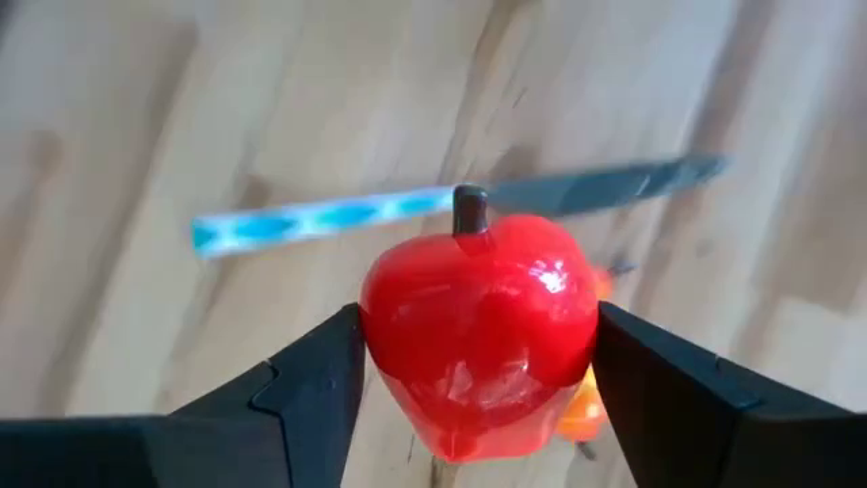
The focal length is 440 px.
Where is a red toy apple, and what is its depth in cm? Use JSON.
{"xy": [480, 293], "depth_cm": 8.4}
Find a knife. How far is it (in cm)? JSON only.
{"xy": [556, 195], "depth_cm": 18.8}
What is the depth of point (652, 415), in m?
0.078
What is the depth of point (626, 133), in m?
0.187
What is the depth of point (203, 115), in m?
0.197
